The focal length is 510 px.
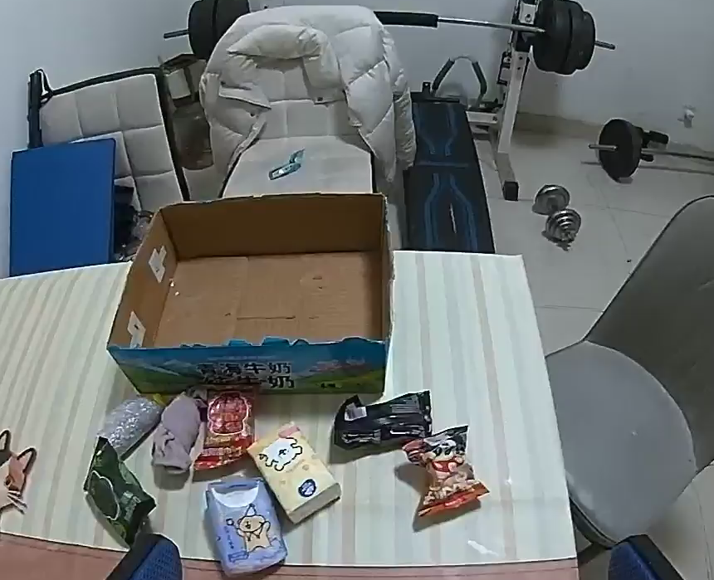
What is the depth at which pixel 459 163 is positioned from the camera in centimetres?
185.9

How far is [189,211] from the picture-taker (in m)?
0.712

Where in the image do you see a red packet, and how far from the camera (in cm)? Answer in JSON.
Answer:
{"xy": [227, 439], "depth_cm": 55.3}

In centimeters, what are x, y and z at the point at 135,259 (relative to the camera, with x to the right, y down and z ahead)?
(-29.4, -5.1, 64.1)

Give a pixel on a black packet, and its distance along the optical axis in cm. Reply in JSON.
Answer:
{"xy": [384, 418], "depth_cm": 57.4}

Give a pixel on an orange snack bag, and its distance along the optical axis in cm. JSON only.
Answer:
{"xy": [445, 476], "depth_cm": 50.6}

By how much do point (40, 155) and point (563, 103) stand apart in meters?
2.205

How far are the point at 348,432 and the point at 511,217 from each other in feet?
5.105

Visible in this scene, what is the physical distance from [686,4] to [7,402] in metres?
2.755

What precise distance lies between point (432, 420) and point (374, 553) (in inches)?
6.78

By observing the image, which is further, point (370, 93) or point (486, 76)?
point (486, 76)

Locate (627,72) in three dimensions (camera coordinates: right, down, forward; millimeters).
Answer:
(1252, -1122, 2078)

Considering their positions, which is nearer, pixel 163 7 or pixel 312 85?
pixel 312 85

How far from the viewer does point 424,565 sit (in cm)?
47.6

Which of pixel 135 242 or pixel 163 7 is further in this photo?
pixel 163 7

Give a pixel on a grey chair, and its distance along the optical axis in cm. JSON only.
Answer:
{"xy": [690, 360], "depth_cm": 85.6}

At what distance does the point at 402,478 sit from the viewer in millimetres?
545

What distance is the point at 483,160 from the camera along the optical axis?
2.164 metres

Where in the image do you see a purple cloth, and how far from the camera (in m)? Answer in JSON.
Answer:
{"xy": [177, 441], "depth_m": 0.546}

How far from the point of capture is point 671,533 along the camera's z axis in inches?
42.86

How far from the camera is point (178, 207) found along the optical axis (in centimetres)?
70.8

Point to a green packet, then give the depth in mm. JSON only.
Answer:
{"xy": [117, 493], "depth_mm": 486}

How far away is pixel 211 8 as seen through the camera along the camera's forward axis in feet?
5.320
